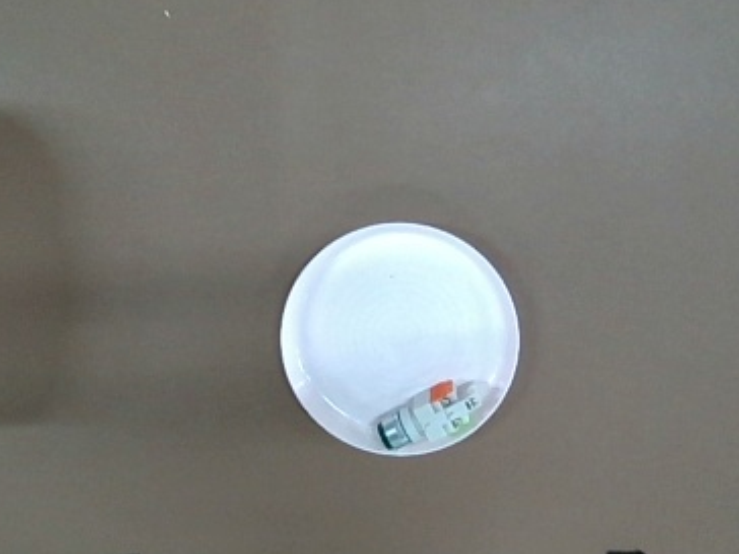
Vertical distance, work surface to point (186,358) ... 0.0 centimetres.
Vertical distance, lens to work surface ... 61.2 centimetres.
